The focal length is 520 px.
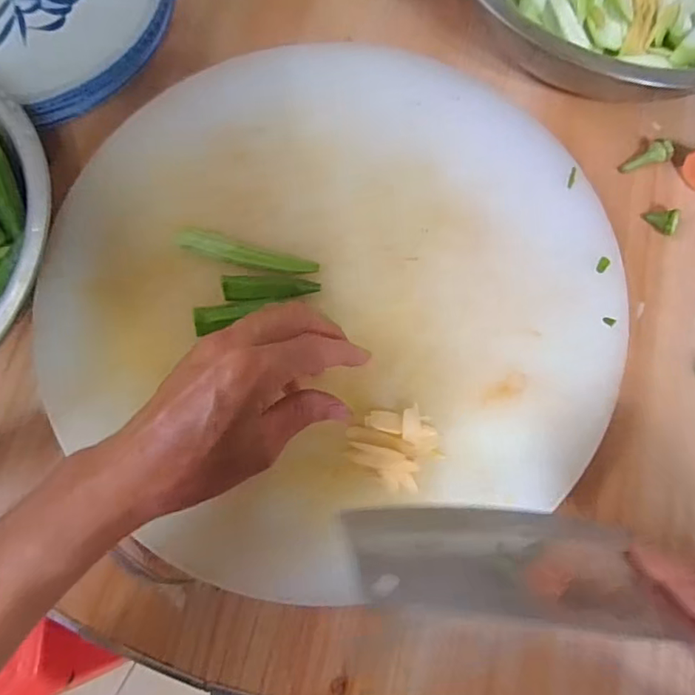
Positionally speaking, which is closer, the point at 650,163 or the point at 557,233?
the point at 557,233

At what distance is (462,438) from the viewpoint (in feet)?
1.140

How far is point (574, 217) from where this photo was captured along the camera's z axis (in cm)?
38.5

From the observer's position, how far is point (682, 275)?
1.328 feet

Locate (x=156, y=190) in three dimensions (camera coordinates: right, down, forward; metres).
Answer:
(-0.145, -0.119, 0.391)

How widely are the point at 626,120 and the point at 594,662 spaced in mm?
418

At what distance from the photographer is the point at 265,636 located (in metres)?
0.345

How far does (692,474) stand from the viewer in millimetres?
366

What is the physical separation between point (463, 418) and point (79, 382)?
263 mm

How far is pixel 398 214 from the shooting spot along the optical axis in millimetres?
389

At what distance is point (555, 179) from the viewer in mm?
394

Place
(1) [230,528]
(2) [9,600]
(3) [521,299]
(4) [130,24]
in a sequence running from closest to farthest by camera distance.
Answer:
(2) [9,600]
(1) [230,528]
(3) [521,299]
(4) [130,24]

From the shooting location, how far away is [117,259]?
0.379 m

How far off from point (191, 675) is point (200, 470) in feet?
0.586

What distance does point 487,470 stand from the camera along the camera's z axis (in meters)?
0.341

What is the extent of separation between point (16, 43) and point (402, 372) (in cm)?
41.5

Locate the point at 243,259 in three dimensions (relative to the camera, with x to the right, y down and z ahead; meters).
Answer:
(-0.074, -0.062, 0.366)

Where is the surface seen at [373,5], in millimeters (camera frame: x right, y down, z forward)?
(24, -317, 477)

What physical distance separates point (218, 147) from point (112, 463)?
26.1 cm

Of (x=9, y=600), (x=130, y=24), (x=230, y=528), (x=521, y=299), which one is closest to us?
(x=9, y=600)

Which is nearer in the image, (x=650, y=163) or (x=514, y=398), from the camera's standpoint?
(x=514, y=398)

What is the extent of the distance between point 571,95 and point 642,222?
0.127 meters
